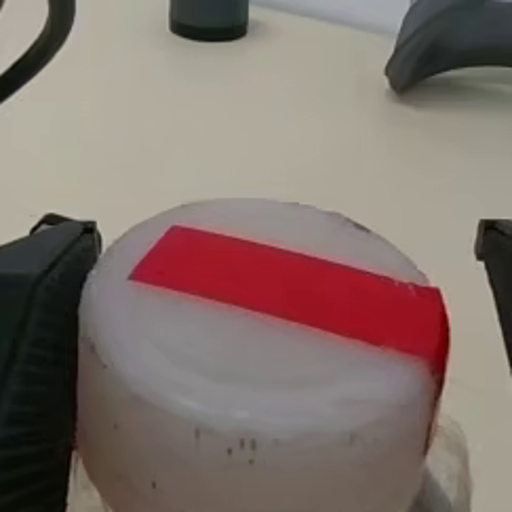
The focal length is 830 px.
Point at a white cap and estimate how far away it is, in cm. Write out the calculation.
Pixel: (253, 441)
Edge pixels: (79, 386), (437, 395)
Span in pixels = sqrt((437 - 79)^2 + (395 - 386)^2) = 358 px
Physical span: about 3.7 cm
Depth = focal length * physical span / span in pixels = 830 * 3.7 / 358 = 8.6 cm
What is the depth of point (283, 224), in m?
0.10
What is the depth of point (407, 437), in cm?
8.7
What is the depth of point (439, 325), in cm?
8.7
